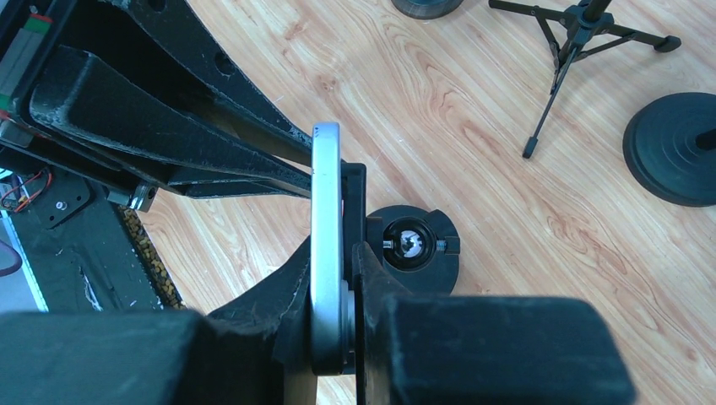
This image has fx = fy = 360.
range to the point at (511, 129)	15.0 in
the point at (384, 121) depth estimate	15.9 in
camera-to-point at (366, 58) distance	16.8 in
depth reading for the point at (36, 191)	17.5 in
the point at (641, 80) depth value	14.6 in
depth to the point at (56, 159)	4.9 in
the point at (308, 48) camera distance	17.4 in
